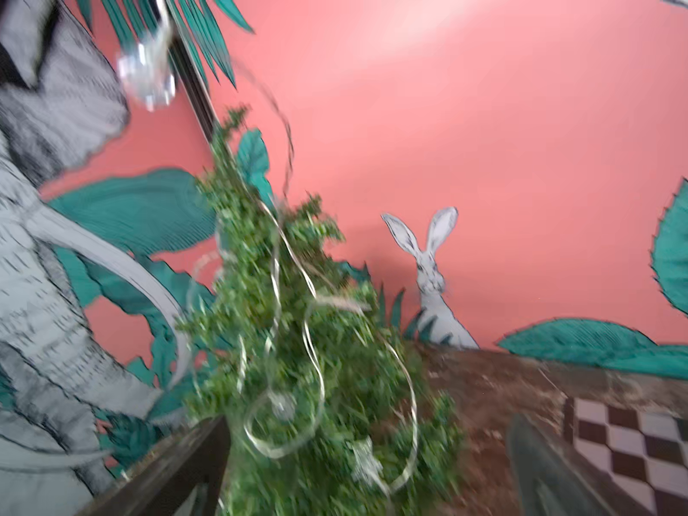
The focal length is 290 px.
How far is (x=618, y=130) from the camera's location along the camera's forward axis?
36.1 cm

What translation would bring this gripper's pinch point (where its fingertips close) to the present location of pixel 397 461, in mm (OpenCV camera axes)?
(36, 99, 131)

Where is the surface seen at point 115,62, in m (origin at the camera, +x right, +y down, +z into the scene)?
(-0.505, -0.405, 0.691)

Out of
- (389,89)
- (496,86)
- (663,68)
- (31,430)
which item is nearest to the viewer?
(663,68)

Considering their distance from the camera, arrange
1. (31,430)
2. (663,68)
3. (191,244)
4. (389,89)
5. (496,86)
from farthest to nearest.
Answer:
1. (191,244)
2. (31,430)
3. (389,89)
4. (496,86)
5. (663,68)

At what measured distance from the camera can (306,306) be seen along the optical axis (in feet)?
0.74

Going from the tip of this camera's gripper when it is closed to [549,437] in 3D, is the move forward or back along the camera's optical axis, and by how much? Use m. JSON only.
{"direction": "back", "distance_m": 0.019}

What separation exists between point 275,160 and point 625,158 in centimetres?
69.2

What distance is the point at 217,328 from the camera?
9.13 inches

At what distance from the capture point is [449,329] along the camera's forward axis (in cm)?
63.6

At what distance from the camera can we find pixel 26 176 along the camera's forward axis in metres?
0.58

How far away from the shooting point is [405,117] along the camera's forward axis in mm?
527

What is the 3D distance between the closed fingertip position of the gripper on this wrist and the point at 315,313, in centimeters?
13.3

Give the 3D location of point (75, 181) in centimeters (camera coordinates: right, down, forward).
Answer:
(-54.2, -14.4, 62.8)

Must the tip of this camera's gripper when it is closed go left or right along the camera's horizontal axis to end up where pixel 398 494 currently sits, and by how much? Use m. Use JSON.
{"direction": "right", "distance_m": 0.034}

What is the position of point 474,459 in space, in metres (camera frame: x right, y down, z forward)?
(0.184, 0.265, 0.390)

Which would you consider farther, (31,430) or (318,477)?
(31,430)

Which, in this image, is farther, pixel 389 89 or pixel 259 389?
pixel 389 89

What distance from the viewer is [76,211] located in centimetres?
62.8

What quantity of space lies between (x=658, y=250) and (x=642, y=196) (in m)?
0.08

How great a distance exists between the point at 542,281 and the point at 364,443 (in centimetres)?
43.2

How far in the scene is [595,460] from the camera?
312mm

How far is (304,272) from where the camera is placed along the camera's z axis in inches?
8.92

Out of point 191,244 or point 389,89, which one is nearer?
point 389,89

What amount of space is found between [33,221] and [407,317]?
0.77 m

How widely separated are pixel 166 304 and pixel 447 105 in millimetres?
747

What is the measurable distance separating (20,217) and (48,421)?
36.3cm
